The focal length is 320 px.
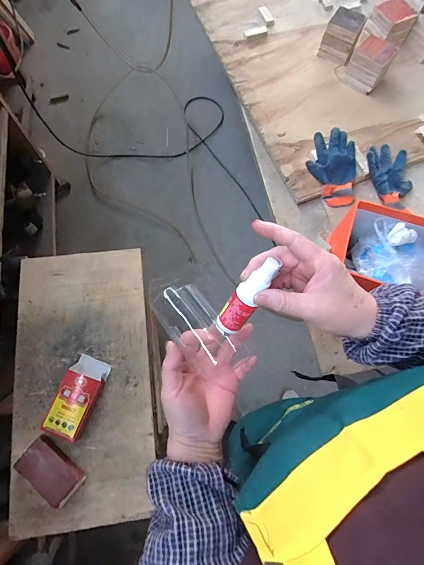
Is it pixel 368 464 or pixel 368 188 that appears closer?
pixel 368 464

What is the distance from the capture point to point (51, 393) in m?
0.717

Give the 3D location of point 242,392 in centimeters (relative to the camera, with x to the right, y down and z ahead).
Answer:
(12.0, 43.1, 125.3)

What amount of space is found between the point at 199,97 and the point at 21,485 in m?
1.732

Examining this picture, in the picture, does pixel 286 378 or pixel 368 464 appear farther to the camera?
pixel 286 378

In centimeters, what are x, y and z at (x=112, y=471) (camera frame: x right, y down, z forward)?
(-21.0, 40.1, 68.0)

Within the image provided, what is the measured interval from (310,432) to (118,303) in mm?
612

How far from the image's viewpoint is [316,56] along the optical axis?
97.8cm

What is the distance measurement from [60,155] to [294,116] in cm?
106.5

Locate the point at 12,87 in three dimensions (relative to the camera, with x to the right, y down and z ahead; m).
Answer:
(-0.887, -0.865, 1.424)

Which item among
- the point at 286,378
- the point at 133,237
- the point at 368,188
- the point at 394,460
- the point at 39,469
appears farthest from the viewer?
the point at 133,237

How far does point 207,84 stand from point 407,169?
1.158 metres

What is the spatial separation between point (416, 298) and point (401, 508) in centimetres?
20.4

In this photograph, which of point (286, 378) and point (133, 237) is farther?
point (133, 237)

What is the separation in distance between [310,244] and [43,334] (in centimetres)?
68.3

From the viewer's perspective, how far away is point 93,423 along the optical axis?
2.296ft

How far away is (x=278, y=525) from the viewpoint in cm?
20.7

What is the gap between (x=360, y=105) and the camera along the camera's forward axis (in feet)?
3.048

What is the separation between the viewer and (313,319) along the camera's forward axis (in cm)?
30.6

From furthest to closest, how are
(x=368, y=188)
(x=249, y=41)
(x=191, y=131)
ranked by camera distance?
(x=191, y=131)
(x=249, y=41)
(x=368, y=188)

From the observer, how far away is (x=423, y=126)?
904 millimetres

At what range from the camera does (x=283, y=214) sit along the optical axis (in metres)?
0.805

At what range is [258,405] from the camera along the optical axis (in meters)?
1.240
